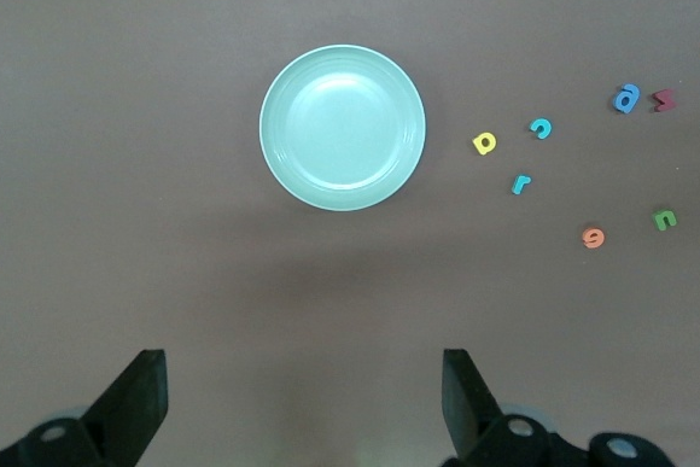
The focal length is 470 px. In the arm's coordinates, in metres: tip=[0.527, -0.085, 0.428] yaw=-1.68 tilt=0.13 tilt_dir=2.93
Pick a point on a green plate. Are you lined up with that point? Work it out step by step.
Green plate: at (340, 117)
Where the gripper would land: (331, 159)
Offset right in the image ~ 0.012 m
Offset up in the image ~ 0.051 m
Image right, in the arm's axes = (cos(yaw), sin(yaw)) = (cos(-1.68), sin(-1.68)) = (-0.109, -0.994)
Image up, in the arm's axes = (-sin(yaw), cos(yaw)) = (0.994, -0.109)
Move = offset right * image right + offset up * image up = 0.012 * (-0.109, -0.994) + 0.051 * (0.994, -0.109) = (0.049, -0.017) m
Goal = tip + move = (0.527, -0.085) + (0.049, -0.017) = (0.576, -0.102) m
Length of the move = sqrt(0.049**2 + (-0.017)**2) = 0.052 m
Lined up (within 0.02 m)? 0.052 >= 0.02, so no
